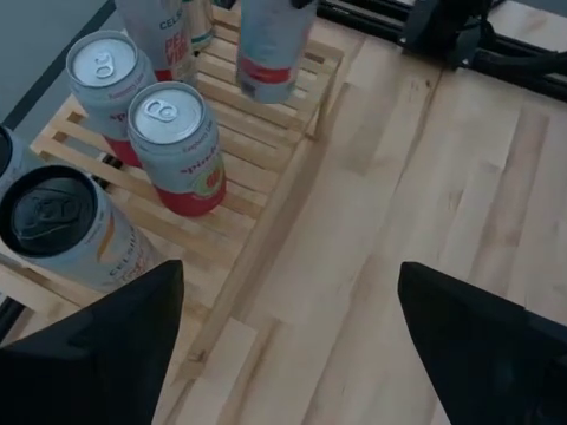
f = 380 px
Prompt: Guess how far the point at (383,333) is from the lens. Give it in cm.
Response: Estimated at 49.5 cm.

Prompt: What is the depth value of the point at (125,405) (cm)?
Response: It's roughly 6.9 cm from the lens.

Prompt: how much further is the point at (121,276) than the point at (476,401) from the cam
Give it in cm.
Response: That's about 17.8 cm.

